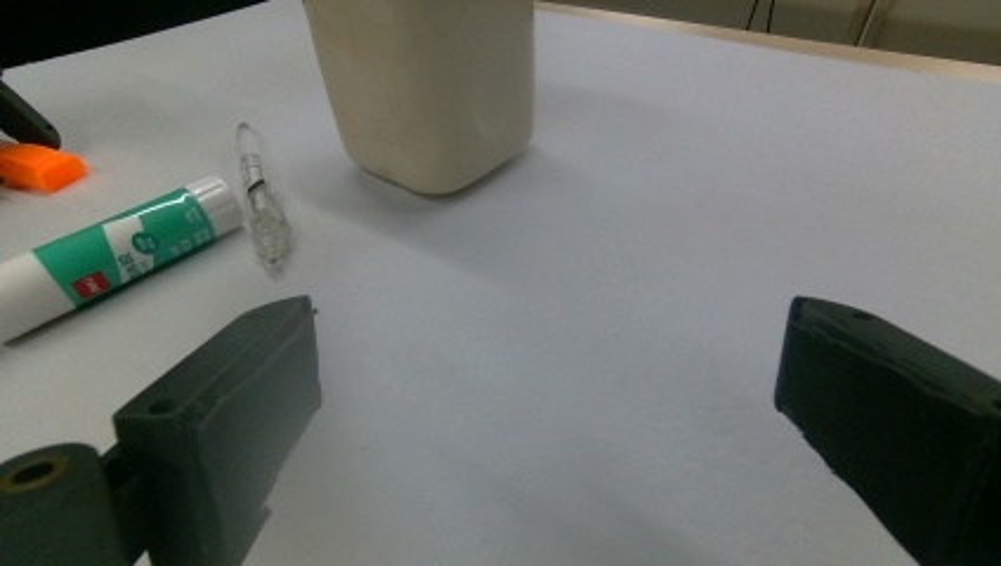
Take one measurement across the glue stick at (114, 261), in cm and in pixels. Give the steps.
Actual span: about 2.4 cm
Edge pixels: (97, 224), (124, 282)
Apparent span = sqrt((124 - 97)^2 + (282 - 224)^2) = 64 px
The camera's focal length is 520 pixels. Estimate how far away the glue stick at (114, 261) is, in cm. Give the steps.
Distance = focal length * actual span / apparent span = 520 * 2.4 / 64 = 19.5 cm
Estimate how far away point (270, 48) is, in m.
0.43
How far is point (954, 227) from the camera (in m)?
0.21
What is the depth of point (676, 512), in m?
0.13
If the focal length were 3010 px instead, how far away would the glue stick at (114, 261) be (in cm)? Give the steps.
Distance = focal length * actual span / apparent span = 3010 * 2.4 / 64 = 112.9 cm
